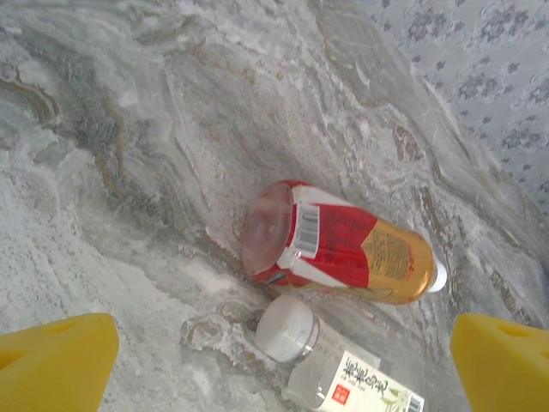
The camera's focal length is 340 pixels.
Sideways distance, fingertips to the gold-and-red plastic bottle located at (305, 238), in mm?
I'd say 14 mm right.

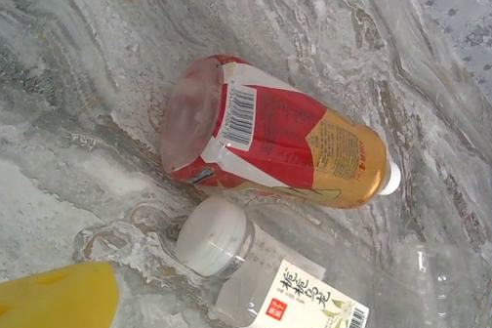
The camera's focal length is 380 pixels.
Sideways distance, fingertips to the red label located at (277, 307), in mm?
I'd say 14 mm left.

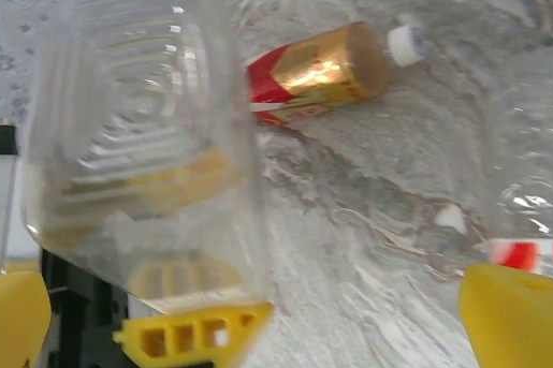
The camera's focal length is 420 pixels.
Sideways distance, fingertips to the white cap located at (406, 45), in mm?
I'd say 118 mm right.

